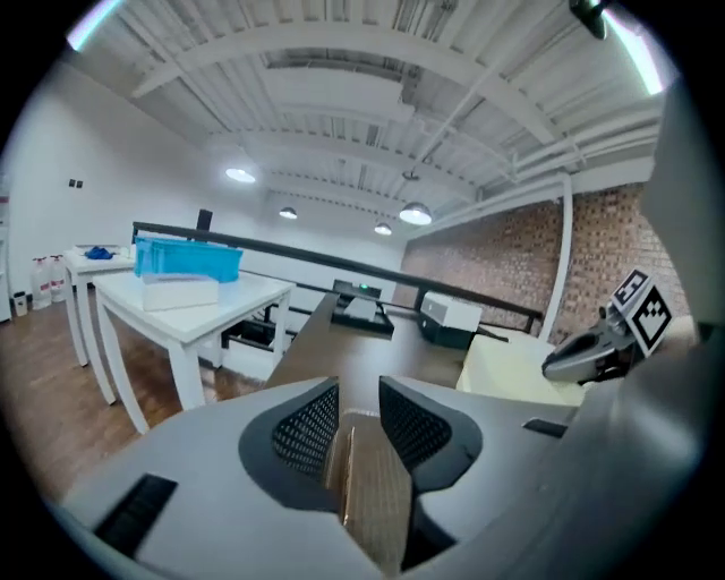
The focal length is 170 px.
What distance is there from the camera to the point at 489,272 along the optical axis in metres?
2.32

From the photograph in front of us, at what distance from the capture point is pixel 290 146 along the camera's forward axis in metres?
2.29

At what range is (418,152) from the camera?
2249mm

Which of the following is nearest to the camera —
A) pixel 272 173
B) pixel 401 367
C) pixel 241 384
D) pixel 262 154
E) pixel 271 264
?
pixel 401 367

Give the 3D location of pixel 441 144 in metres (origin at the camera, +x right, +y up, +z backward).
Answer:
(1.141, 2.064, -1.892)

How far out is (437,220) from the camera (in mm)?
3980

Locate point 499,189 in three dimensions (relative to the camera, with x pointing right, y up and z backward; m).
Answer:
(2.322, 1.668, -2.194)

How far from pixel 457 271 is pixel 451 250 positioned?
1.870ft

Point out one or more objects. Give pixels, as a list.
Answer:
- smooth grey moulded housing (204, 499)

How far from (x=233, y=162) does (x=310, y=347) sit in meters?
5.06

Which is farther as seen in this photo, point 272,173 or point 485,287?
point 272,173

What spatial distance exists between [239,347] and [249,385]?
0.30 m

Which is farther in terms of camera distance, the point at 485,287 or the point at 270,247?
the point at 485,287

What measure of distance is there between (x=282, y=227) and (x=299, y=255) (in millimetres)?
5421

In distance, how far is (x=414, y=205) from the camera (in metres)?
2.32

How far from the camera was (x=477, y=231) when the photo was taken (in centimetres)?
271.0

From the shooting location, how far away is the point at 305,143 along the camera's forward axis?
7.528ft

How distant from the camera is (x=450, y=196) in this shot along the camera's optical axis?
3294mm
